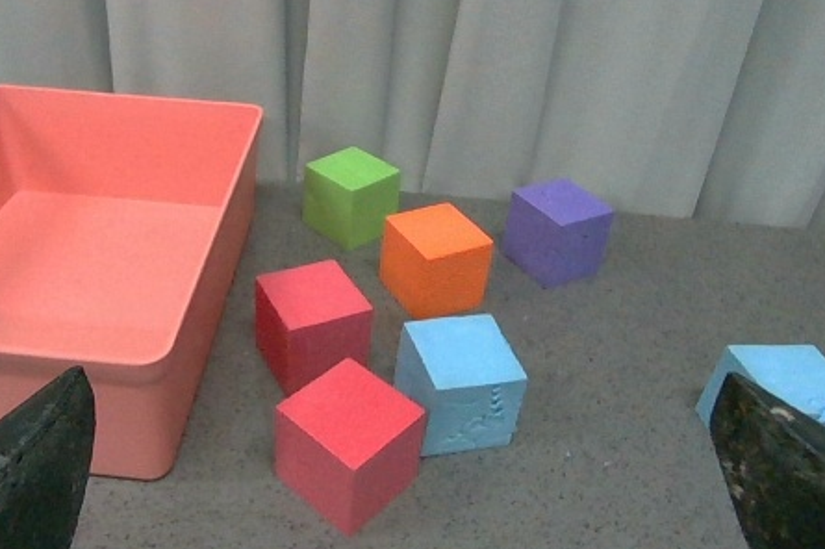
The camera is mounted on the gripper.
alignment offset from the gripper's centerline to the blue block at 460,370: 2.7 inches right; 8.0 inches down.
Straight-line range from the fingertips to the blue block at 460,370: 13.4 inches.
